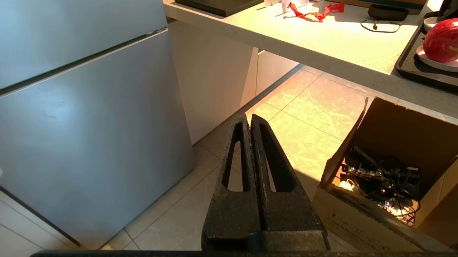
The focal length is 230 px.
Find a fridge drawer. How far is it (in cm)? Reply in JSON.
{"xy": [56, 31], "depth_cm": 53.5}
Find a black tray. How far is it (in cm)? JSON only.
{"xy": [410, 67], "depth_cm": 45.0}
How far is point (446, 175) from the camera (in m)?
0.970
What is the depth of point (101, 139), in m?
0.748
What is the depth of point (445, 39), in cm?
42.2
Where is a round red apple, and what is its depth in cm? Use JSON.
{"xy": [441, 41], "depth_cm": 42.8}
